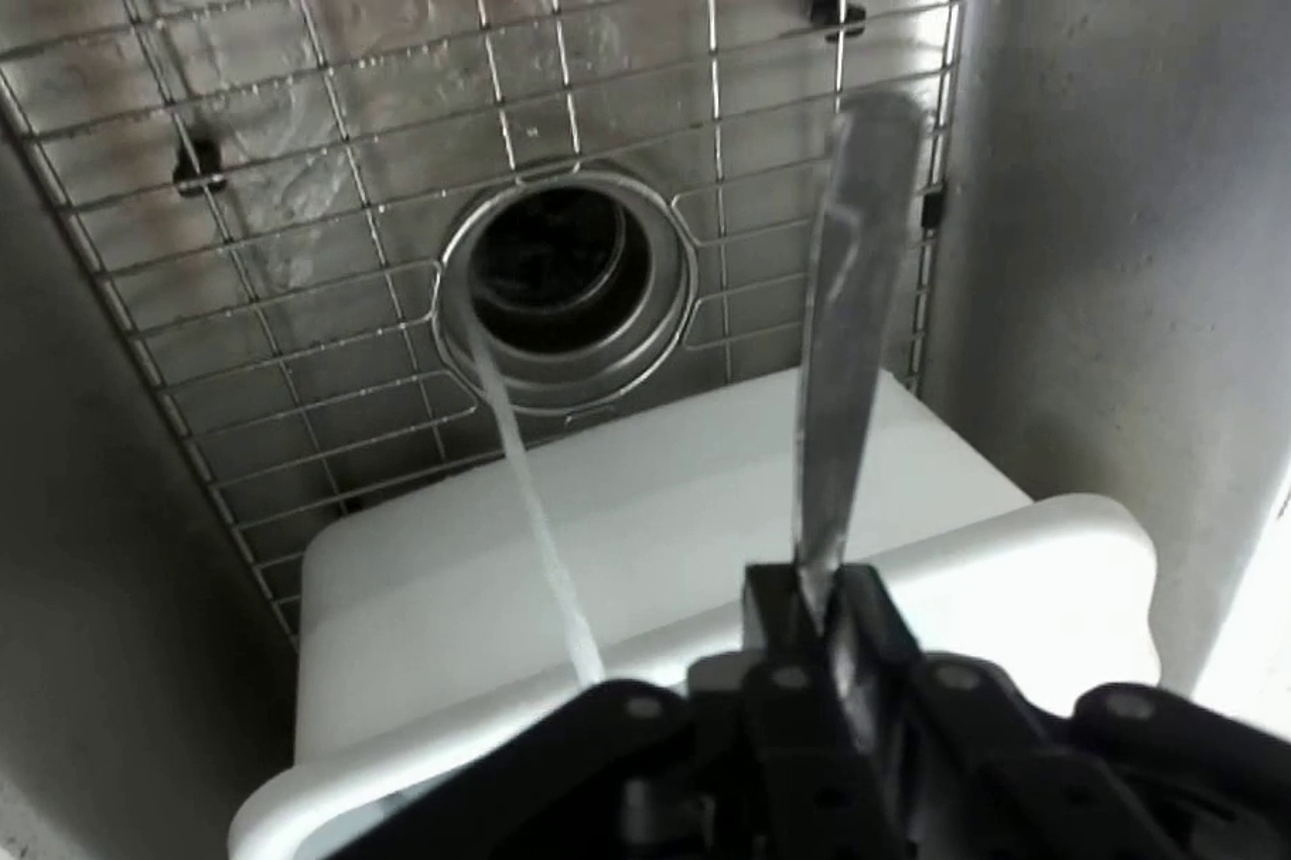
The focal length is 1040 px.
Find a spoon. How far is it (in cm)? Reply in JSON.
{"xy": [854, 313], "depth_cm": 14.1}
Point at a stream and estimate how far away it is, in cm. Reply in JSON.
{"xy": [539, 522], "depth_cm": 43.3}
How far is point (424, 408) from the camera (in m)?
0.477
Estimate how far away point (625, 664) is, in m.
0.354
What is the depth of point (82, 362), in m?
0.394
